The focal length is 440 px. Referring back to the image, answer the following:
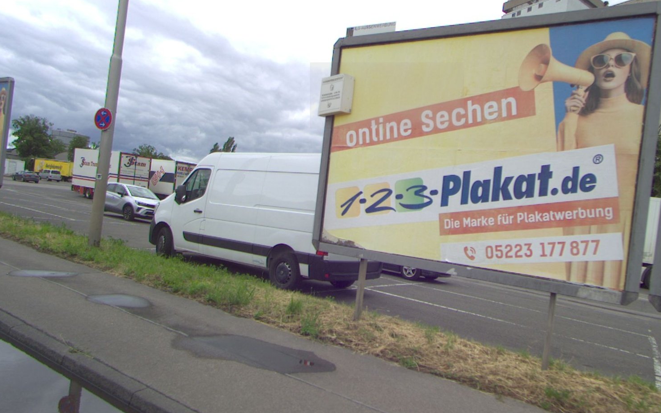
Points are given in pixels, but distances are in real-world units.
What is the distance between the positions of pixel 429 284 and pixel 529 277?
7754 mm

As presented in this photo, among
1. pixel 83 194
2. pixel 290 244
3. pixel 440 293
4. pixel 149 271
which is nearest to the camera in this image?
pixel 149 271

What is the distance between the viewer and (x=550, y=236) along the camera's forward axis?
14.3 ft

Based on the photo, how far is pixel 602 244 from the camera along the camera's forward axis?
160 inches

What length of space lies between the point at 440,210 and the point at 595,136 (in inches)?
68.8

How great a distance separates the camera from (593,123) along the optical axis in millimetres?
4232

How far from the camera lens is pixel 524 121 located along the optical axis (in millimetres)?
4617

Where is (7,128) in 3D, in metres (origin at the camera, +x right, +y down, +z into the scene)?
(-8.21, -1.92, 12.12)

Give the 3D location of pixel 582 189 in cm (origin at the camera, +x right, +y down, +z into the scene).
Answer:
(251, -17, 423)

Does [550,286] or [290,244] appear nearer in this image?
[550,286]

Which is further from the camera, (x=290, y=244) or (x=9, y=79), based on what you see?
(x=9, y=79)

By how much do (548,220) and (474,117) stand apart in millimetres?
1372

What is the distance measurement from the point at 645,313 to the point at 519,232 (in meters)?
11.8

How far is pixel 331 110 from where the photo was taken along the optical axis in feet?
19.8

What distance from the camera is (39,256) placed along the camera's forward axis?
26.3 feet

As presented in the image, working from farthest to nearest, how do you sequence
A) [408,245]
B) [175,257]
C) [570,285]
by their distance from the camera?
[175,257], [408,245], [570,285]

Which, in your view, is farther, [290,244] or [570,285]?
[290,244]

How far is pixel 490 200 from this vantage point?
4.71 metres

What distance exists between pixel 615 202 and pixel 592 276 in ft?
2.35

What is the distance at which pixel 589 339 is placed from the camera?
284 inches

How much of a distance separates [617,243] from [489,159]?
4.94 ft

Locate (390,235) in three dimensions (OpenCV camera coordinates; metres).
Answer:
(0.75, 0.34, 5.42)

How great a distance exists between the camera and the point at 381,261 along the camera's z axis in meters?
5.42
